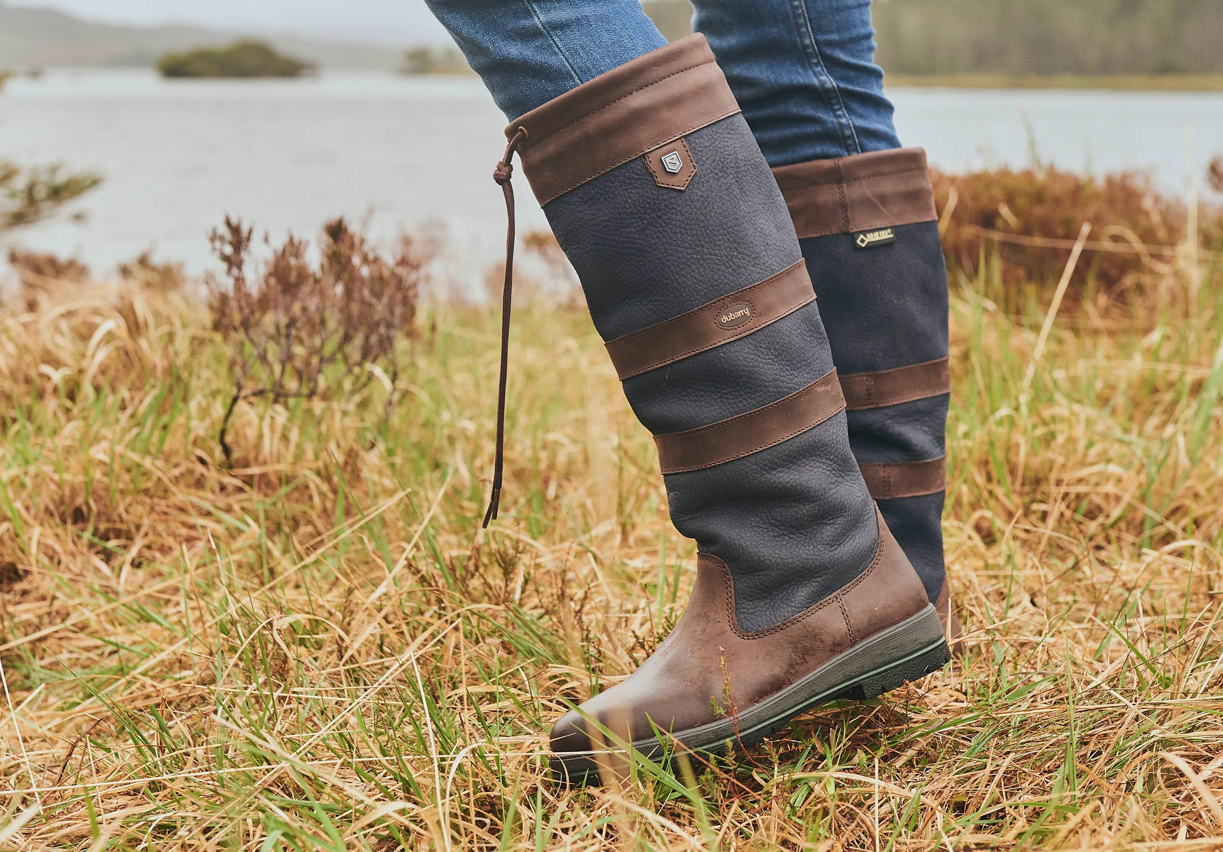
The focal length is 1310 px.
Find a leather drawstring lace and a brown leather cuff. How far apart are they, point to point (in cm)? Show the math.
Leather drawstring lace: pixel (506, 303), depth ≈ 88.4 cm
Brown leather cuff: pixel (622, 116), depth ≈ 82.4 cm
Gap across the image ≈ 13.7 cm
Depth gap = 88.4 − 82.4 = 6.0 cm
Straight-line distance = √(gap across the image² + depth gap²) = √(13.7² + 6.0²) = 15.0 cm
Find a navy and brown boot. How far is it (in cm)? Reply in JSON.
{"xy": [718, 414], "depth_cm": 85.1}
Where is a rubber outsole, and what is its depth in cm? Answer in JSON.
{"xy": [812, 689], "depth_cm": 87.0}
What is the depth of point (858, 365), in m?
0.994
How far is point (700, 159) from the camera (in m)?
0.837
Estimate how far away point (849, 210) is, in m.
0.971
